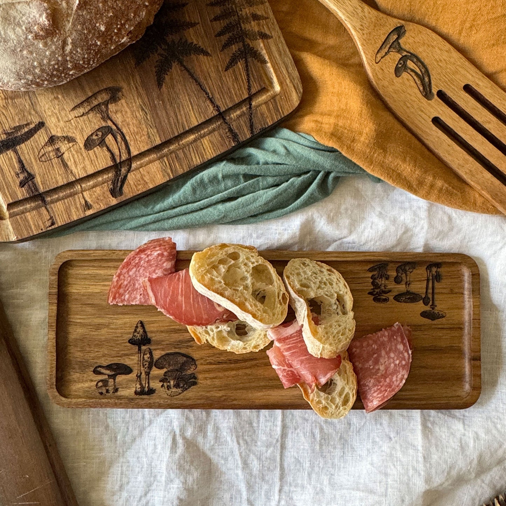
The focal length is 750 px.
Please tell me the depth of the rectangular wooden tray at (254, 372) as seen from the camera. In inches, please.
22.7 inches
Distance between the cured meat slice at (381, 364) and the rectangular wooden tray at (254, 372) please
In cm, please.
9.7 centimeters
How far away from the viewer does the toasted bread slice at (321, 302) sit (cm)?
56.5 centimeters
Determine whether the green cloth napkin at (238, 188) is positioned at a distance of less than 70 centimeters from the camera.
Yes
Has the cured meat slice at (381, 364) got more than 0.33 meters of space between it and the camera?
Yes
